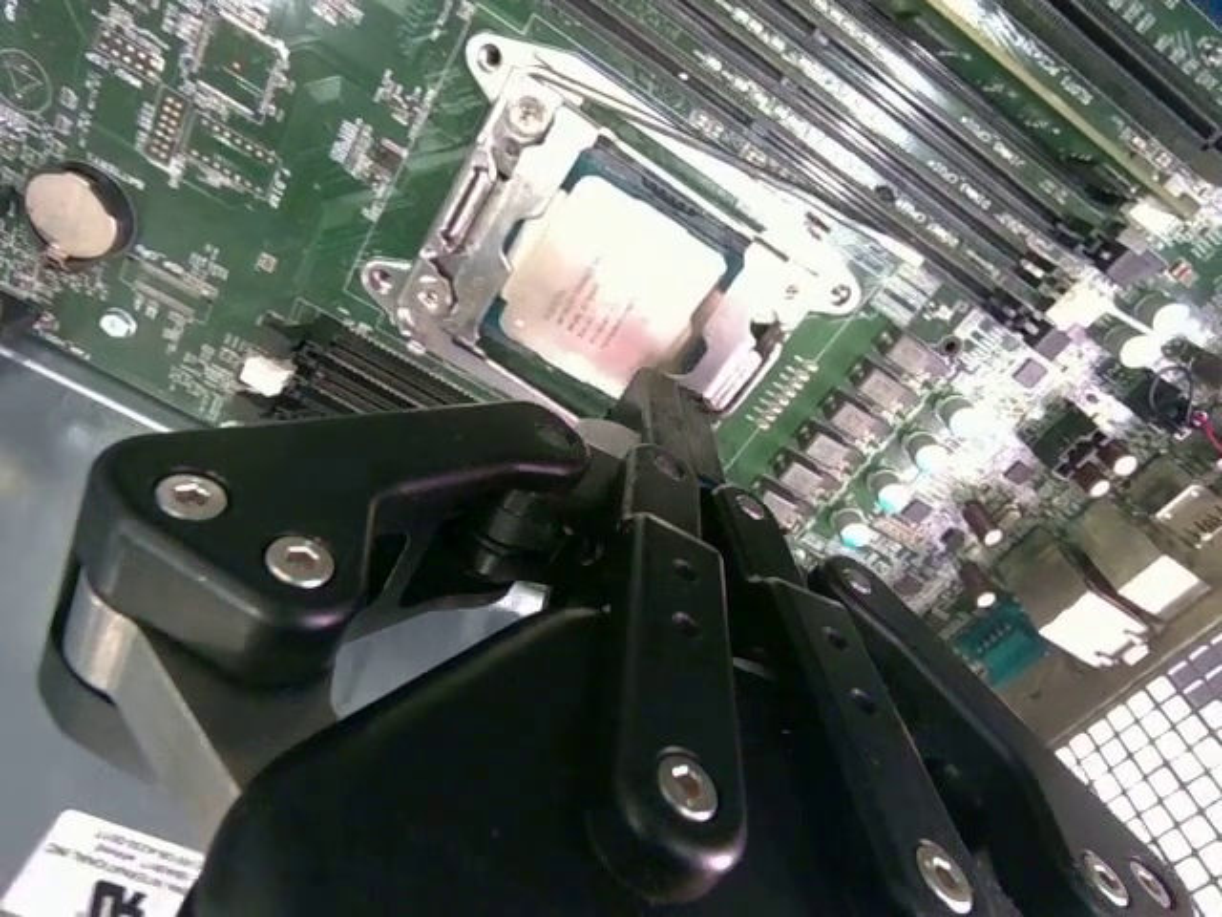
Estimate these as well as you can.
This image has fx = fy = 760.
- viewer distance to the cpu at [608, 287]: 17.4 centimeters.
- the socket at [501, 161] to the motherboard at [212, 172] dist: 6.8 centimeters.
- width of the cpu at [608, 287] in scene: 4.0 centimeters.
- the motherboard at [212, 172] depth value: 17.2 centimeters.
